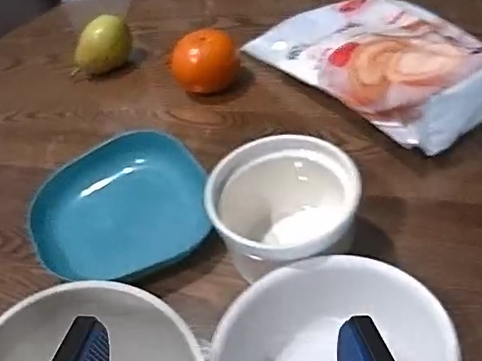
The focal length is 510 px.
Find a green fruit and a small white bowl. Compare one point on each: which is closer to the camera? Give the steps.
Green fruit: pixel (107, 40), depth ≈ 48.8 cm
Small white bowl: pixel (281, 198), depth ≈ 31.7 cm
Compare the depths: 31.7 < 48.8
Answer: small white bowl
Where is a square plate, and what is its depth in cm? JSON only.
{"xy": [121, 213], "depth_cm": 37.3}
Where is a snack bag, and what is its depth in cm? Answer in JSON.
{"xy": [416, 74], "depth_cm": 33.4}
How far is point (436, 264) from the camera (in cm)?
29.5
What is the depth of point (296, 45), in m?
0.453
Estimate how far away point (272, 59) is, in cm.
44.8
